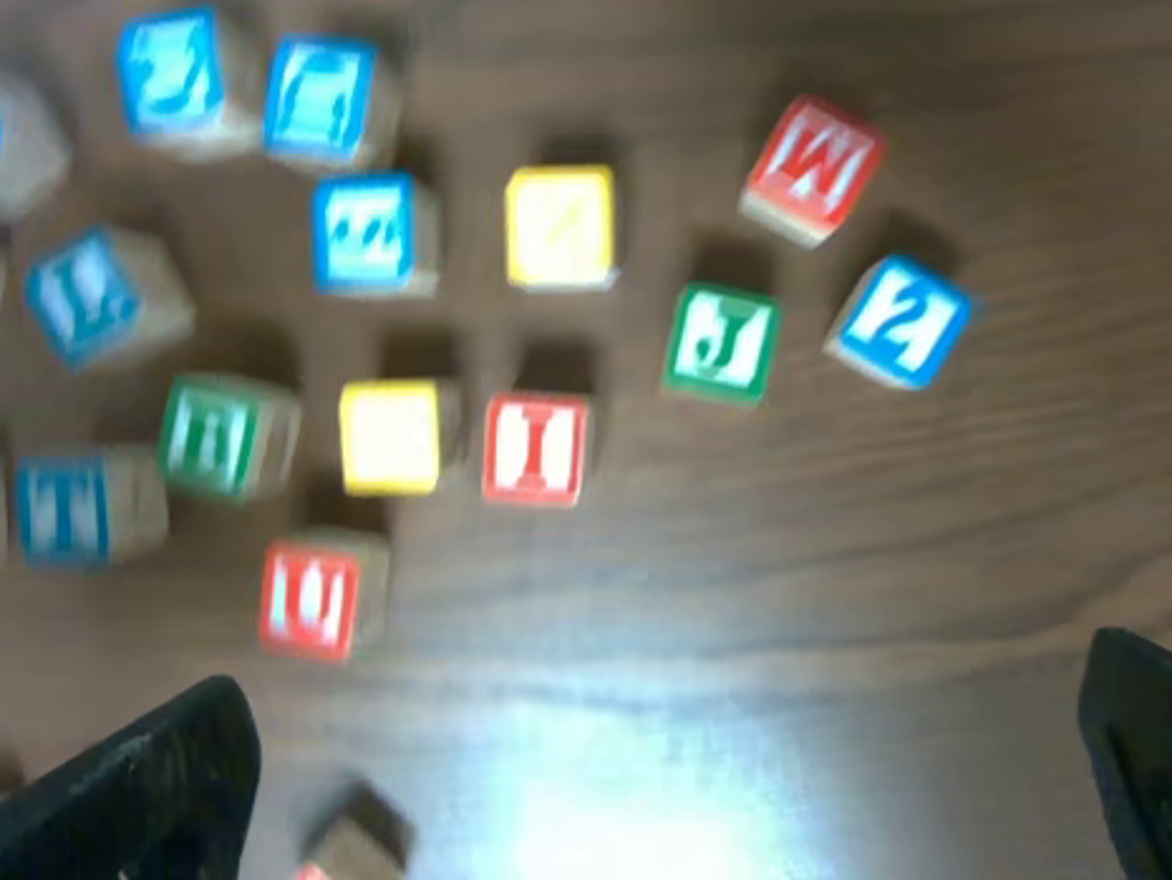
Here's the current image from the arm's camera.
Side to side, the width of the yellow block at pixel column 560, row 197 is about 32 millimeters.
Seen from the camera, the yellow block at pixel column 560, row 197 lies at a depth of 244 millimeters.
